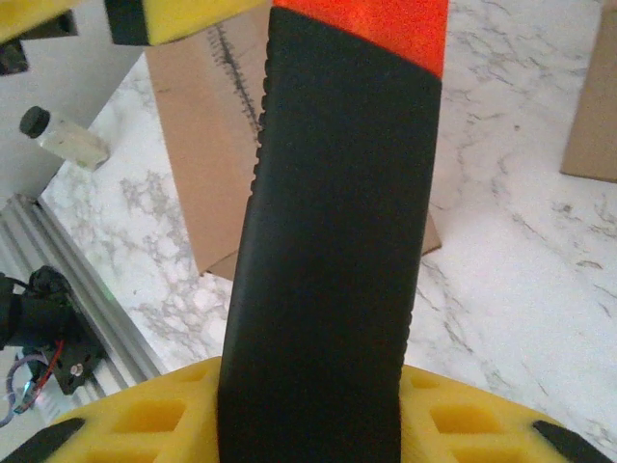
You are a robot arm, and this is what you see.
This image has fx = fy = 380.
<question>Estimate the distance between the camera and the box at column 198, row 145. (in cm) Reply in plain English.</question>
<answer>I'd say 24.8 cm.</answer>
<question>Estimate the distance between the camera and the black cap at column 35, row 122. (in cm) Reply in plain English.</question>
<answer>I'd say 49.7 cm.</answer>
<question>Estimate the distance between the camera and the spot at pixel column 166, row 426. (in cm) Reply in plain English.</question>
<answer>I'd say 6.4 cm.</answer>
<question>Estimate the distance between the camera and the spot at pixel column 46, row 356. (in cm) Reply in plain English.</question>
<answer>I'd say 48.0 cm.</answer>
